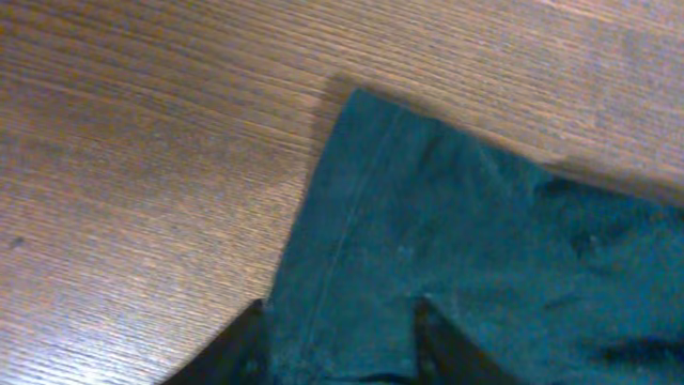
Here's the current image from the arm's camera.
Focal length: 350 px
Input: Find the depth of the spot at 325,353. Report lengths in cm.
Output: about 15.8 centimetres
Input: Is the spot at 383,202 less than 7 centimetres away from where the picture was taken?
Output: no
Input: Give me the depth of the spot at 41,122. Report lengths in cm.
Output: about 15.4 centimetres
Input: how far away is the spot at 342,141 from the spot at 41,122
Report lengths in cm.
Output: about 13.6 centimetres
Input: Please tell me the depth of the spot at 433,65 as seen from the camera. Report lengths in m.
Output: about 0.164 metres
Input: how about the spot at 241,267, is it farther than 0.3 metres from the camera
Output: no
